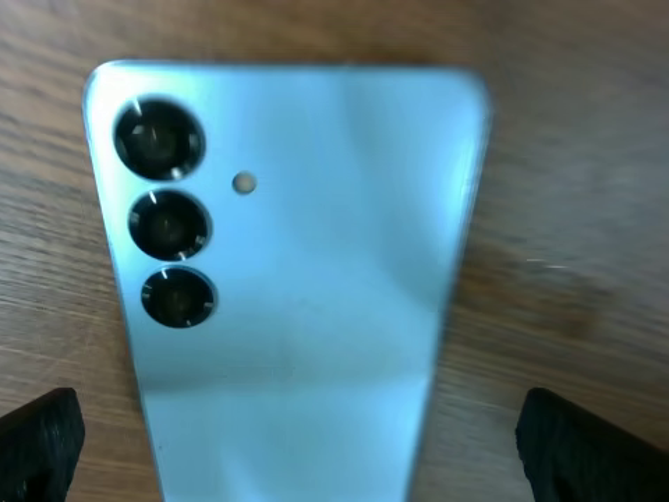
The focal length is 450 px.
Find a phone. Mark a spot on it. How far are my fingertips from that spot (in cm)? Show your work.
Where the fingertips would meet: pixel (300, 412), depth: about 9.5 cm
Phone: pixel (290, 173), depth: about 8.4 cm
Forward = object depth - fingertip depth = 8.4 - 9.5 = -1.1 cm
Right of the fingertips: about -0.2 cm
Down from the fingertips: about -4.8 cm
Distance = sqrt(forward^2 + right^2 + down^2) = sqrt((-1.1)^2 + (-0.2)^2 + (-4.8)^2) = 4.9 cm
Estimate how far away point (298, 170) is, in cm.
8.4
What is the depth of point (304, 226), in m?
0.089
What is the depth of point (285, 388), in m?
0.109
